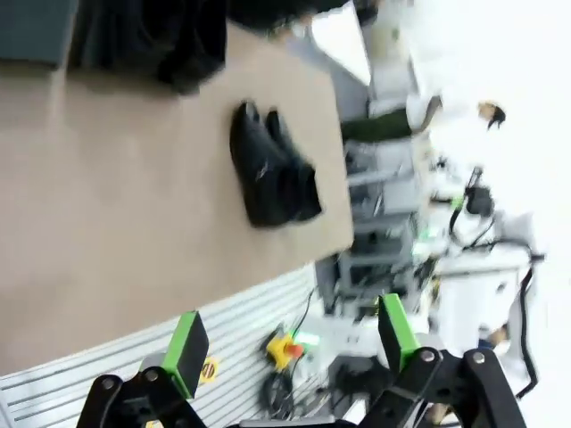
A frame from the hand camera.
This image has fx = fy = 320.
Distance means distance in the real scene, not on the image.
### Measure the spot at (258, 390) to the spot at (103, 139), straight line. Tell me briefly.
Straight line: 75.9cm.

### For the spot at (258, 390) and the spot at (398, 316), whose distance to the camera is larger? Answer in a sentence.
The spot at (258, 390) is deeper.

### Which of these two is further from the camera: the spot at (316, 351), the spot at (103, 139)? Answer in a sentence.
The spot at (316, 351) sits farther back.

### Check which of the spot at (157, 302) and the spot at (332, 114) is farther from the camera. Answer in a sentence.
That's the spot at (332, 114).

### Checking: how far is the spot at (513, 112) from my camera right now? Tell me briefly.
300.2cm, roughly.

